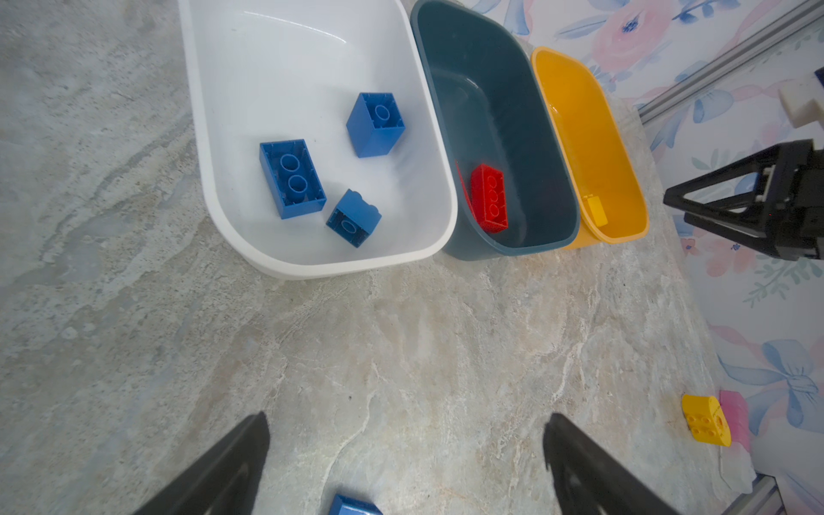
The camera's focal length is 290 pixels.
**If I tell someone to run a cable straight from the camera to one object, which needs more cable, the red lego at [487, 177] or the blue brick at [353, 220]?**
the red lego

**Does a push to the left in the image carry the red lego at [487, 177] away from or toward the blue brick at [353, 220]?**
toward

**After rotating this photo by 360 degrees, is the red lego at [487, 177] to the left or right of the blue brick at [353, 220]?**
right

**If you cropped rows off the bottom of the photo one at a time, which of the blue lego at [376, 125] or the blue brick at [353, 220] would disappear first?**
the blue brick

